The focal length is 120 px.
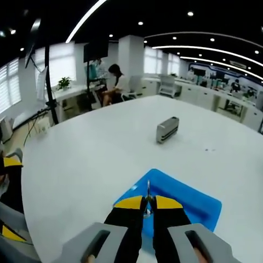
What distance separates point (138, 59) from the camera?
3.710 metres

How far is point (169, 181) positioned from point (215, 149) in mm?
278

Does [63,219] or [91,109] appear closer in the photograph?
[63,219]

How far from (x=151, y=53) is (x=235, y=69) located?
409.4cm

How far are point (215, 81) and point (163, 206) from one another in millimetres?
5661

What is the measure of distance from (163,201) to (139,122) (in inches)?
18.95

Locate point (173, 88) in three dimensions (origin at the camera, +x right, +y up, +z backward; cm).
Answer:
(99.1, 107.3, -257.0)

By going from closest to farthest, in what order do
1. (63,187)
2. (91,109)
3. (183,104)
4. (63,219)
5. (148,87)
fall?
(63,219) < (63,187) < (183,104) < (91,109) < (148,87)

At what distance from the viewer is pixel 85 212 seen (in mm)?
192

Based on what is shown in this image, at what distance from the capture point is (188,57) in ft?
15.747

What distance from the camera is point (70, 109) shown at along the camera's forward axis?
3321 millimetres

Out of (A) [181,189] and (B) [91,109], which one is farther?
(B) [91,109]

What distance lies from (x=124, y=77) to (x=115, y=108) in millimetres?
1581

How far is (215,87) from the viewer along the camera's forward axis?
12.656 ft

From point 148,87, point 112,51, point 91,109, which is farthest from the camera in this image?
point 112,51

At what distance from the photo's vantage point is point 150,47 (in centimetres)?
438.9

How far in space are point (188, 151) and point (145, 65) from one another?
5.377m

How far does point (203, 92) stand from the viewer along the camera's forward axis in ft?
6.628

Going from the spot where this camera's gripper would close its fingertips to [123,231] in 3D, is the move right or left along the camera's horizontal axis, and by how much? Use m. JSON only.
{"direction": "left", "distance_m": 0.028}

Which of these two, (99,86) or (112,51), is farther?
(112,51)

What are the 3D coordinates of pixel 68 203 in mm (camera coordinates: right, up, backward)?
(-156, -163, -206)

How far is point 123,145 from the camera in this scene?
396 mm

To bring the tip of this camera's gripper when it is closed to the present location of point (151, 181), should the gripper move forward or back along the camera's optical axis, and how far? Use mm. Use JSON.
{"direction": "forward", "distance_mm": 120}

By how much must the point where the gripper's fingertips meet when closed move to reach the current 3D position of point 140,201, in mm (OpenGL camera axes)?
(-15, 13, 35)

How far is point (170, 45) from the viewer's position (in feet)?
12.704

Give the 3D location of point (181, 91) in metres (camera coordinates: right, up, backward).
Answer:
(1.209, 1.024, -2.603)

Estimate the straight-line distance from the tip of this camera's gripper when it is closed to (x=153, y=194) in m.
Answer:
0.129
